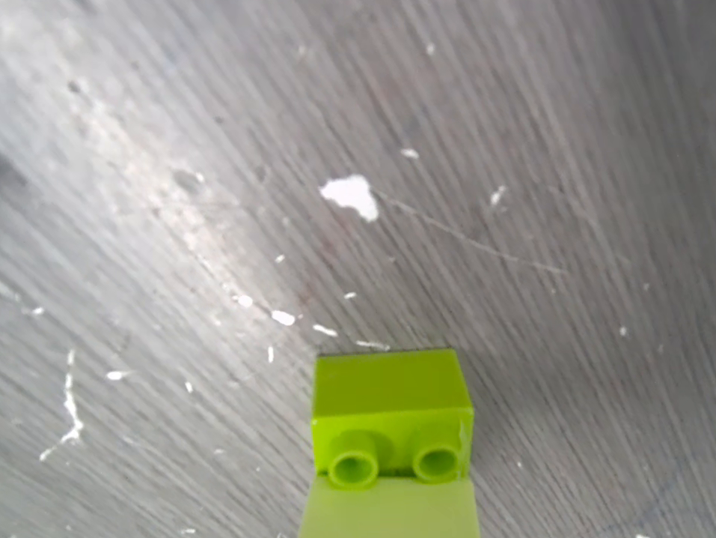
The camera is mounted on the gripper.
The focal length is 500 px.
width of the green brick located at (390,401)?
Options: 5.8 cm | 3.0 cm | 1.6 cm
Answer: 3.0 cm
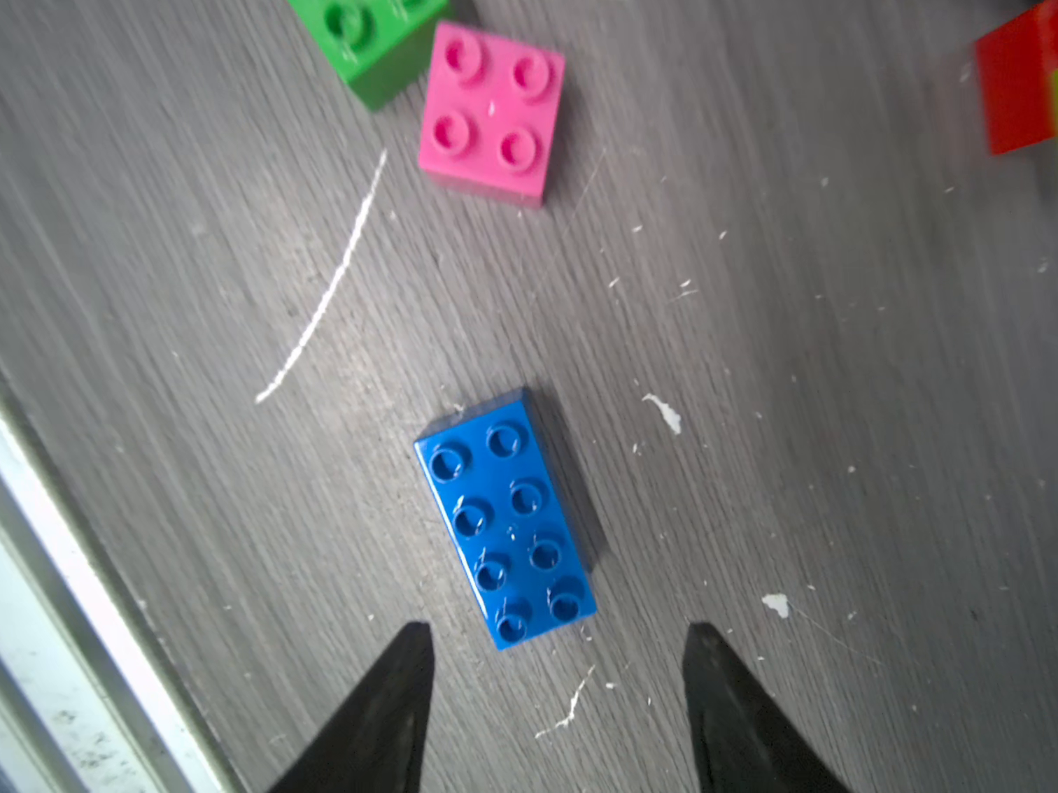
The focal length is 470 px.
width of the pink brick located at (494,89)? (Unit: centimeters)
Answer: 3.1 cm
